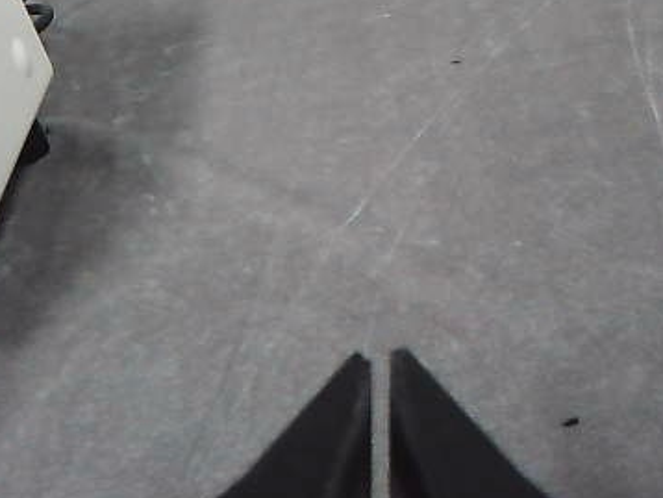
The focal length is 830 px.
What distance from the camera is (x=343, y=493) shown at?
0.306 feet

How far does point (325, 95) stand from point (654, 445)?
0.260m

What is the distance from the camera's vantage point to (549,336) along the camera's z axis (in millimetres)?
277

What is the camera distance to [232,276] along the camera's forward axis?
0.336 m

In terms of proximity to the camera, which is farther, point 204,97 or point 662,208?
point 204,97

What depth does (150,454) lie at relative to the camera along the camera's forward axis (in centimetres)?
27.6

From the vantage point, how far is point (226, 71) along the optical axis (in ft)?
1.588

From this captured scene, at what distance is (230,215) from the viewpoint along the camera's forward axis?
14.51 inches

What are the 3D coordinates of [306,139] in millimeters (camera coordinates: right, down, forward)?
(-12, -54, 407)

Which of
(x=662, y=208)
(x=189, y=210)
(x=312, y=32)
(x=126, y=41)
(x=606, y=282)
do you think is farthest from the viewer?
(x=126, y=41)

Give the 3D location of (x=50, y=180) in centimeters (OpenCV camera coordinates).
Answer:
(-14.0, -3.5, 42.5)

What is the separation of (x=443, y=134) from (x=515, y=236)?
84 millimetres

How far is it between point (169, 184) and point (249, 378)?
14.0 centimetres

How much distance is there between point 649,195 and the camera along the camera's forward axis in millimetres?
321

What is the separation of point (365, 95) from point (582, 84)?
109 millimetres

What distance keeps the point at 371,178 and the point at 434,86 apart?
8.3 cm

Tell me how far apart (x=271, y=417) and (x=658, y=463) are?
0.387 feet

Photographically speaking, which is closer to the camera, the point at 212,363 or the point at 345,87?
the point at 212,363

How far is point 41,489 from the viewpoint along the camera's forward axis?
0.900 feet

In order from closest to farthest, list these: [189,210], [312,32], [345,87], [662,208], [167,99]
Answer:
1. [662,208]
2. [189,210]
3. [345,87]
4. [167,99]
5. [312,32]

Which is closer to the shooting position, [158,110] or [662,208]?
[662,208]

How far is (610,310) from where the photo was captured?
28.0 cm

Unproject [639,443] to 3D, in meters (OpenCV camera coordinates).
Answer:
(0.088, 0.055, 0.239)
